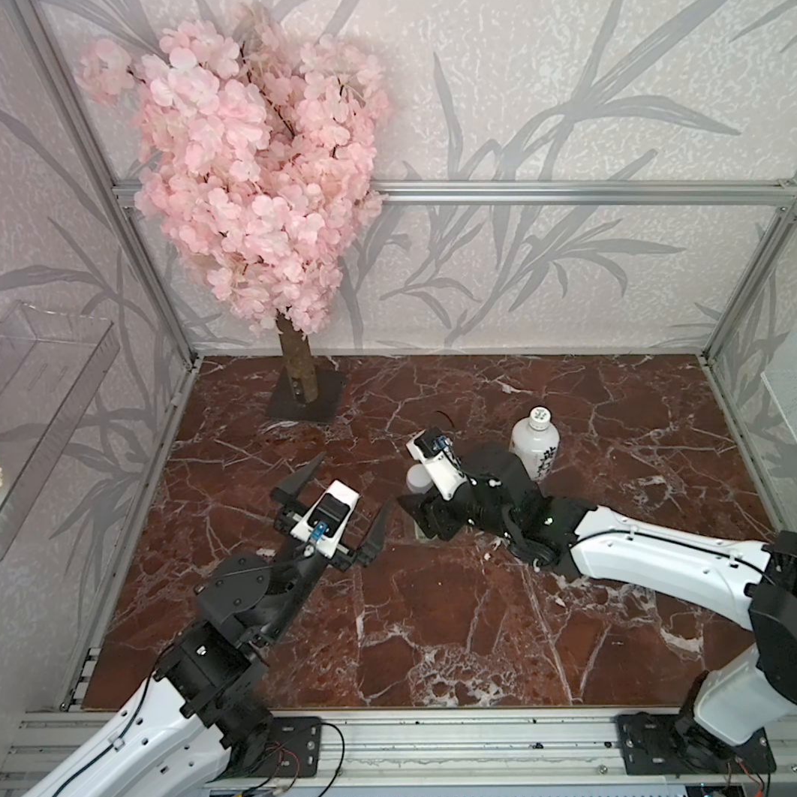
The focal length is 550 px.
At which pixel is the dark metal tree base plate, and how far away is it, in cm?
(284, 404), 113.5 cm
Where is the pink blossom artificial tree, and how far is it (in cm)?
(281, 210), 65.0 cm
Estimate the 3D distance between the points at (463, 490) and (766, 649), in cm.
36.2
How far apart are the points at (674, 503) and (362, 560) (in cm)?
62.6
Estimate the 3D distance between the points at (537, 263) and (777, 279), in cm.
45.8
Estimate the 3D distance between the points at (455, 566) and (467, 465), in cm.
34.4
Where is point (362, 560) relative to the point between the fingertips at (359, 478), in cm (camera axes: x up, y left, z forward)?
-9.3, -0.8, -3.0
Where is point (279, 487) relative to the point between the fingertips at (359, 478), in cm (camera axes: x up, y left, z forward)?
-0.1, 8.2, -6.3
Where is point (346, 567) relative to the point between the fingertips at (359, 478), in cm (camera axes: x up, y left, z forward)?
-9.4, 0.8, -5.4
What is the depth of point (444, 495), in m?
0.719
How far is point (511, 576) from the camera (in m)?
0.910
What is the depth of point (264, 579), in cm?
51.4
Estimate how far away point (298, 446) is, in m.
1.078
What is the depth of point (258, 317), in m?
0.899
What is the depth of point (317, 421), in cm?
111.2
